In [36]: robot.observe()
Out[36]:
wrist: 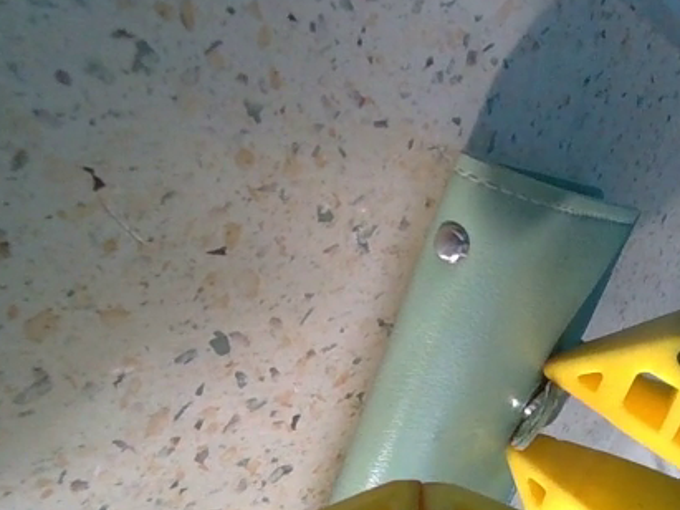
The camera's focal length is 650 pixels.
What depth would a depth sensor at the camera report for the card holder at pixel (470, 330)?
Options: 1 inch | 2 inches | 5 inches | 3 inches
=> 5 inches
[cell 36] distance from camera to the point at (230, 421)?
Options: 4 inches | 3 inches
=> 4 inches
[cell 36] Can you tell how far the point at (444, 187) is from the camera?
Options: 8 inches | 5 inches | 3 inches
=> 5 inches
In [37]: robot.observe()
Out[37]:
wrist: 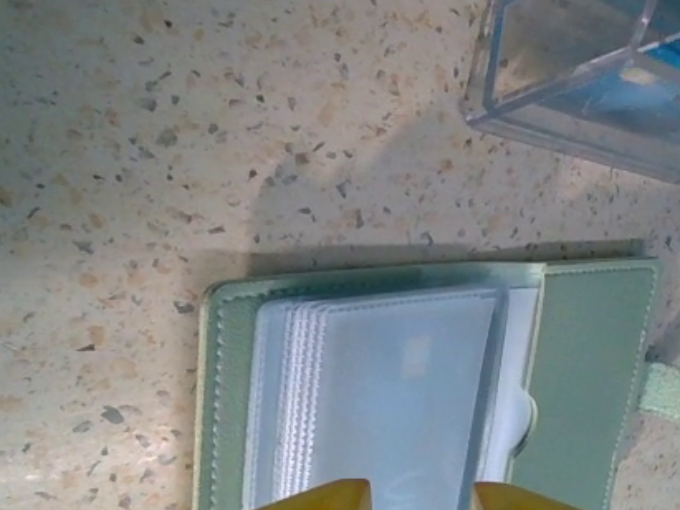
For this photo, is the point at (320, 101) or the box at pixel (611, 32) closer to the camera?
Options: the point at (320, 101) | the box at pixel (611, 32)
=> the point at (320, 101)
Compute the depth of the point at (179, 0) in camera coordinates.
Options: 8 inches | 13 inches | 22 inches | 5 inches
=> 5 inches
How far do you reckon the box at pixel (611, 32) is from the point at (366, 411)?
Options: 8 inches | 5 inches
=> 5 inches
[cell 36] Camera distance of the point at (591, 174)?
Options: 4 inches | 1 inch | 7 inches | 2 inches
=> 7 inches
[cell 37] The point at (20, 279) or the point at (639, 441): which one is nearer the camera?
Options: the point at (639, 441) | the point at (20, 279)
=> the point at (20, 279)
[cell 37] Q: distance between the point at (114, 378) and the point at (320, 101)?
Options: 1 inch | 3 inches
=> 3 inches
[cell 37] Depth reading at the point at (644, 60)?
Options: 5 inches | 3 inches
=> 5 inches
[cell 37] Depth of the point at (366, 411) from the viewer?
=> 6 inches
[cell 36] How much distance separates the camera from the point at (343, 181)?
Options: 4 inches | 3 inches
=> 4 inches
